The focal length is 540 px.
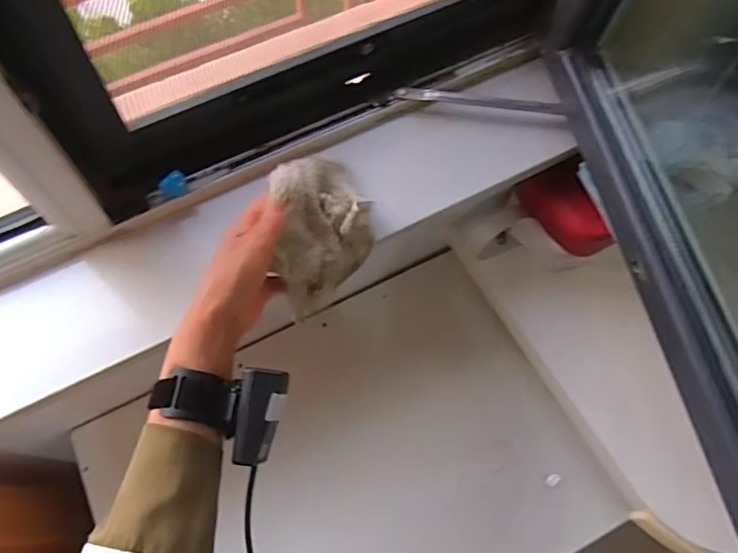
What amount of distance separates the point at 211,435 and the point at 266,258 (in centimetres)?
14.2

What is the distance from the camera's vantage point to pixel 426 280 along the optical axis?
77.8 cm

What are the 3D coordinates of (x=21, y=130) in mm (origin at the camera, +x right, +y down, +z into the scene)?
(-265, -111, 382)

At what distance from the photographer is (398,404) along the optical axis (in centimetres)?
67.5

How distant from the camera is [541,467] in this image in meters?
0.677

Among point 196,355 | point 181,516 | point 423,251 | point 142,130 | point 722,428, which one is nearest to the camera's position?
point 181,516

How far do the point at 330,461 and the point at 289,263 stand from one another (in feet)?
0.939

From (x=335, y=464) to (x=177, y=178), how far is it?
380 millimetres

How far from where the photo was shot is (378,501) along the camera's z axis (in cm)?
64.4

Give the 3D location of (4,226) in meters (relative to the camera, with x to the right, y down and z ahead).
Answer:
(-0.357, -0.048, 0.491)

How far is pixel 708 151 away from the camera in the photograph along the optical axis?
61.5cm

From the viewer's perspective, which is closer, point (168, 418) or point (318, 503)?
point (168, 418)

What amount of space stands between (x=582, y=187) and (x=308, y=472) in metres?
0.454

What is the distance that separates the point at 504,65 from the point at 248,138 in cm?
31.8

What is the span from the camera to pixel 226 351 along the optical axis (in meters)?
0.412

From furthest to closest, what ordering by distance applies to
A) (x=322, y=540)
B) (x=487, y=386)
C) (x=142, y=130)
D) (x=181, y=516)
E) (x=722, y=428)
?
(x=487, y=386) > (x=322, y=540) > (x=142, y=130) > (x=722, y=428) > (x=181, y=516)

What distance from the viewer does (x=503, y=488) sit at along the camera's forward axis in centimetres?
66.3

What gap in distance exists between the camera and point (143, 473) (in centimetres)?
35.5

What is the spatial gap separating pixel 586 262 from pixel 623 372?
13.8 cm

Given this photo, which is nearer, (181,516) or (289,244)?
(181,516)

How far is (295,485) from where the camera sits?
2.077 ft

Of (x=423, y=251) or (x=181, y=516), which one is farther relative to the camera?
(x=423, y=251)

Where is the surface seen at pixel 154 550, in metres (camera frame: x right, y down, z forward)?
(-0.136, 0.173, 0.332)
